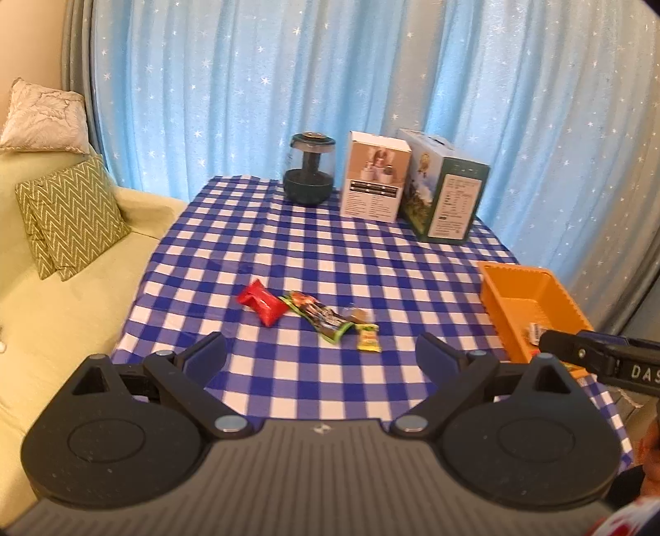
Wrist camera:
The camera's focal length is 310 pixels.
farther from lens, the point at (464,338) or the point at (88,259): The point at (88,259).
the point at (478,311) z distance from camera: 50.1 cm.
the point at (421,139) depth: 67.4 cm.
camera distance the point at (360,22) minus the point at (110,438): 67.0 cm.
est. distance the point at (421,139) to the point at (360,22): 44.7 cm.
